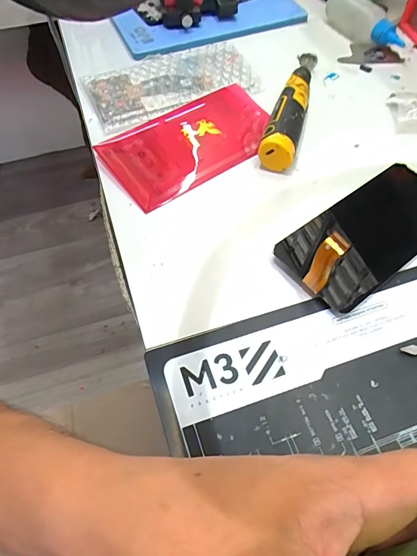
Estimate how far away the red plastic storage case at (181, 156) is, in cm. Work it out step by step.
Opposite edges: (116, 182), (258, 106)
Physical size across the line of sight ~ 14.7 cm
Size in pixels = sqrt((258 - 116)**2 + (182 - 106)**2) = 161 px
Focal length ~ 400 px
Distance = focal length * physical size / size in pixels = 400 * 14.7 / 161 = 36.5 cm
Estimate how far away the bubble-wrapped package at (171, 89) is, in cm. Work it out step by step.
Opposite edges: (92, 107), (247, 62)
Physical size across the line of sight ~ 16.6 cm
Size in pixels = sqrt((247 - 92)**2 + (107 - 62)**2) = 161 px
Distance = focal length * physical size / size in pixels = 400 * 16.6 / 161 = 41.2 cm
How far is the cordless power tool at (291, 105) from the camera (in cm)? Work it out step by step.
Opposite edges: (310, 53), (270, 171)
Physical size across the line of sight ~ 11.8 cm
Size in pixels = sqrt((310 - 270)**2 + (171 - 53)**2) = 125 px
Distance = focal length * physical size / size in pixels = 400 * 11.8 / 125 = 37.8 cm
